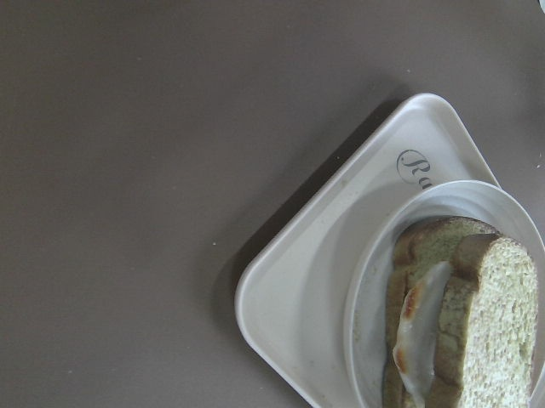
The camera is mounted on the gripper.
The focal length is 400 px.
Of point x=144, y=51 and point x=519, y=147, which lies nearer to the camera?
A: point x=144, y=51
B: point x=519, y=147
A: point x=144, y=51
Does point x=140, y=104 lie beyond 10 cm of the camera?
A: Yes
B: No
A: Yes
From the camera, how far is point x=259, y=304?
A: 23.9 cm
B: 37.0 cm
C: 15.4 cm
A: 23.9 cm
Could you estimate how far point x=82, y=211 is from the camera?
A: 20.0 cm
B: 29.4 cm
A: 20.0 cm
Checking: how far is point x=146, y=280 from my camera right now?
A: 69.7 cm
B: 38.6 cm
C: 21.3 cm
C: 21.3 cm
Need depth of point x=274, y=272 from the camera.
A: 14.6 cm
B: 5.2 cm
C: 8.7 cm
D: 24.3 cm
D: 24.3 cm
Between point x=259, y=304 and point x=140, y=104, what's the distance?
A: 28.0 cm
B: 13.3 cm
B: 13.3 cm
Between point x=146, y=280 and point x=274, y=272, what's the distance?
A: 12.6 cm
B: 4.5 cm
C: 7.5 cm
C: 7.5 cm
